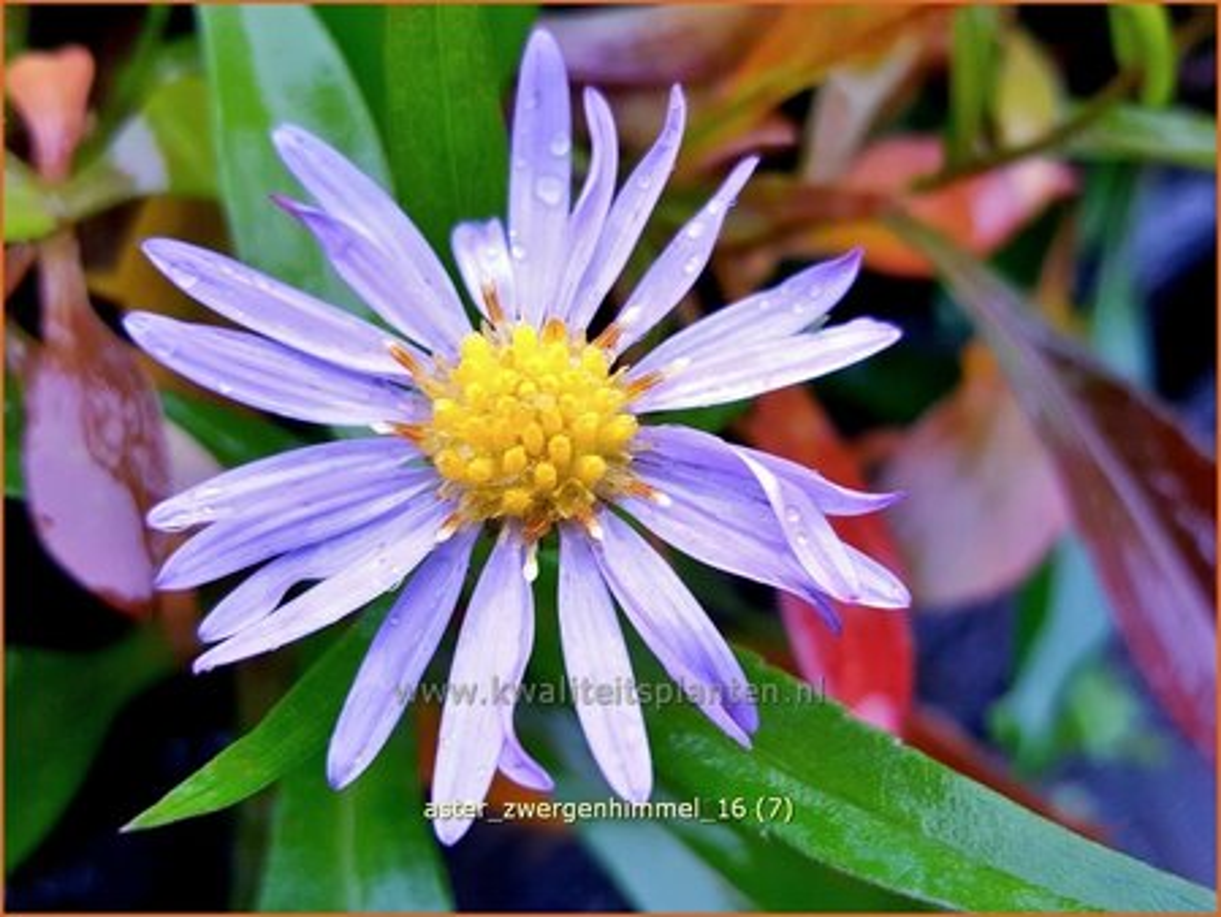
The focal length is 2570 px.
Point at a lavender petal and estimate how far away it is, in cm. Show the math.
Pixel: (484, 682)
Endpoints: (446, 842), (514, 533)
Size in the image = √((514 - 446)² + (842 - 533)²) = 316 px
Actual size ≈ 1.3 cm
Depth = focal length × actual size / size in the image = 2570 × 1.3 / 316 = 10.6 cm
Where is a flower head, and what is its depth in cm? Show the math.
Pixel: (508, 446)
Endpoints: (134, 337), (888, 500)
Size in the image = √((888 - 134)² + (500 - 337)²) = 771 px
Actual size ≈ 3.2 cm
Depth = focal length × actual size / size in the image = 2570 × 3.2 / 771 = 10.7 cm
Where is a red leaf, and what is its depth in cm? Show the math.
Pixel: (90, 440)
Endpoints: (58, 237), (120, 609)
Size in the image = √((120 - 58)² + (609 - 237)²) = 377 px
Actual size ≈ 1.7 cm
Depth = focal length × actual size / size in the image = 2570 × 1.7 / 377 = 11.6 cm
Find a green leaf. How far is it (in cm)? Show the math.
Pixel: (272, 736)
Endpoints: (126, 828), (383, 606)
Size in the image = √((383 - 126)² + (828 - 606)²) = 340 px
Actual size ≈ 1.4 cm
Depth = focal length × actual size / size in the image = 2570 × 1.4 / 340 = 10.6 cm
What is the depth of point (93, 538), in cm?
11.6
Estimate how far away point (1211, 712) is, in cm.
13.7
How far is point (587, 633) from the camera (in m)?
0.104
